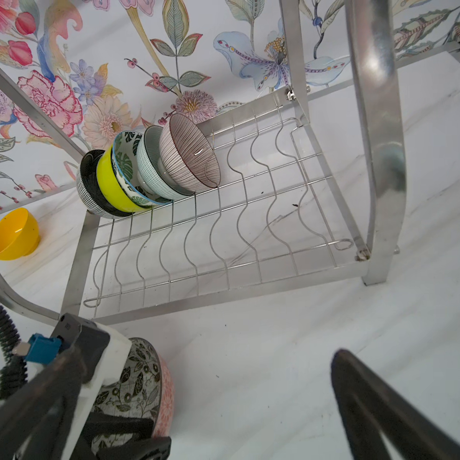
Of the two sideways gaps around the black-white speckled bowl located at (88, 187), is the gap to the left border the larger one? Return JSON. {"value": "no"}
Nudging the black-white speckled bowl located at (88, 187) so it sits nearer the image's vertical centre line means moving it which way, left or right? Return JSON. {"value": "right"}
